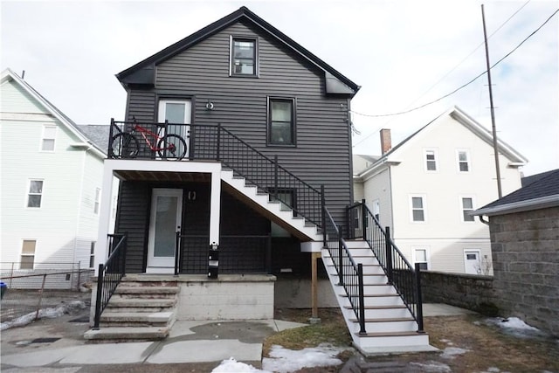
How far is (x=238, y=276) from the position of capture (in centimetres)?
735

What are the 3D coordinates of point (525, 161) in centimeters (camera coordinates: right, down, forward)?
(1236, -127, 1652)

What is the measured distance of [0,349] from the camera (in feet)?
16.3

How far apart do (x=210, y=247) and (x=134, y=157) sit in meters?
2.82

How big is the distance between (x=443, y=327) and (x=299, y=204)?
4426 mm

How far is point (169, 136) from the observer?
8336mm

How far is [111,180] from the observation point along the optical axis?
749 centimetres

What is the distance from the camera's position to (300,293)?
29.3ft

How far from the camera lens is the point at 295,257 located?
9.14 m

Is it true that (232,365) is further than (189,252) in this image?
No

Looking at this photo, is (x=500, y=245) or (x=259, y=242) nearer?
(x=500, y=245)

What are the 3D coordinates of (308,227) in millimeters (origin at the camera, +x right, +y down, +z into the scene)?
(682, 957, 7660)

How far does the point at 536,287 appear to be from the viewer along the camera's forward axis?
6105 millimetres

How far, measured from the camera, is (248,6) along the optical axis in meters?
10.0

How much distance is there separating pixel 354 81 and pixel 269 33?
9.71ft

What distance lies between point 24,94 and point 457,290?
60.2 feet

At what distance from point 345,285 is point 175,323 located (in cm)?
351

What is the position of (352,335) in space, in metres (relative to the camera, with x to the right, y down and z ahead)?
(1.16, 2.39, 5.25)

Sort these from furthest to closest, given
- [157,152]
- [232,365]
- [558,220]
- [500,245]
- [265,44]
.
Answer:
[265,44] → [157,152] → [500,245] → [558,220] → [232,365]

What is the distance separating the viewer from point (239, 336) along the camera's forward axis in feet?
18.9

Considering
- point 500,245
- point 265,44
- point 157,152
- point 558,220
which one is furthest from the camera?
point 265,44

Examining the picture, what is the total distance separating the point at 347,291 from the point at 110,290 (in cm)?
460

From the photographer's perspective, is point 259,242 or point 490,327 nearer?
point 490,327
